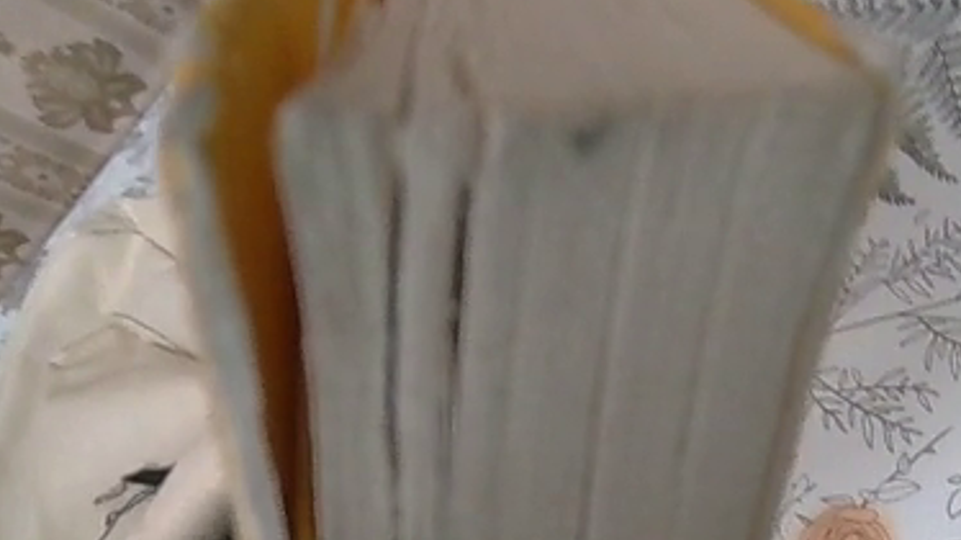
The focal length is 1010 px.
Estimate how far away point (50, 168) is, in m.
0.636
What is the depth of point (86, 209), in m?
0.611
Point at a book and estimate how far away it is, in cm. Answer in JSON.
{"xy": [556, 387], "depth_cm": 4.3}
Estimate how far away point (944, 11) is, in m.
0.305
